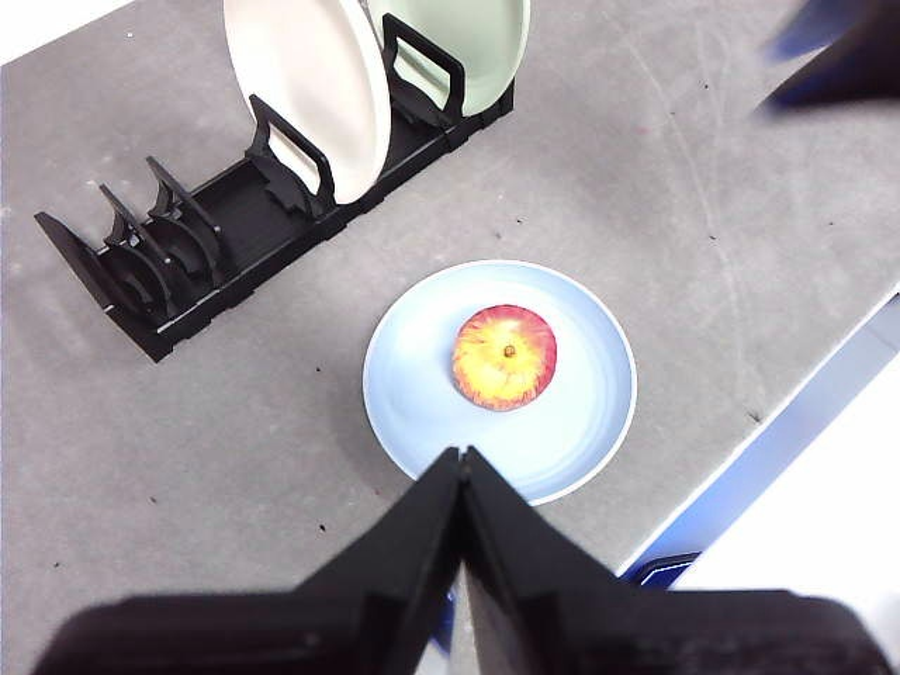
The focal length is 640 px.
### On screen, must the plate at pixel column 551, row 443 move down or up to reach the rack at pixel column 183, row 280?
up

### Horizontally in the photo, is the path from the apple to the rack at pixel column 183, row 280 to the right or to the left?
left

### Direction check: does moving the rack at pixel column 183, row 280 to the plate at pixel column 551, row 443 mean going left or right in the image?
right

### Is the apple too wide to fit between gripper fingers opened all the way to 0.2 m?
no

